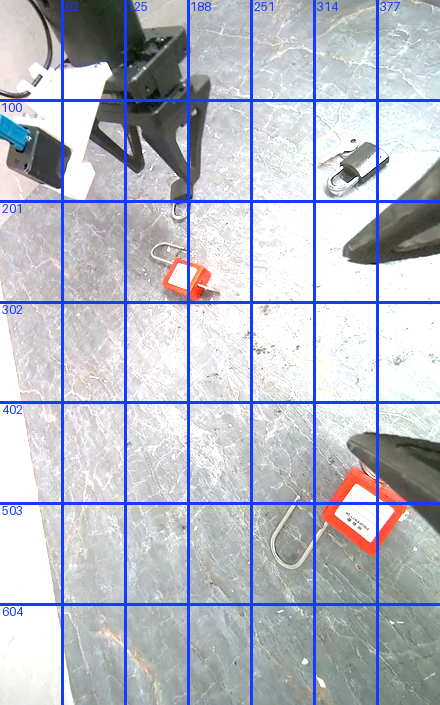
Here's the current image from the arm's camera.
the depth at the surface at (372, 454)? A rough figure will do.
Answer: 8 centimetres
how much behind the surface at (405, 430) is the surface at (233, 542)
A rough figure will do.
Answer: 4 centimetres
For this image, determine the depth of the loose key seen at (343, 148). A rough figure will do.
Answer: 29 centimetres
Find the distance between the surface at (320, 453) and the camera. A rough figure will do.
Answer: 24 centimetres
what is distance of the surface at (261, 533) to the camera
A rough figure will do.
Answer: 25 centimetres
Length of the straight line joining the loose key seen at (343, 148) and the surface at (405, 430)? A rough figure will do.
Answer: 29 centimetres
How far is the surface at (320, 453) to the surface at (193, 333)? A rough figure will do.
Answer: 18 centimetres
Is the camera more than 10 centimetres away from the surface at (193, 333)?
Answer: Yes
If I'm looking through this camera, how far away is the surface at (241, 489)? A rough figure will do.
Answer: 27 centimetres
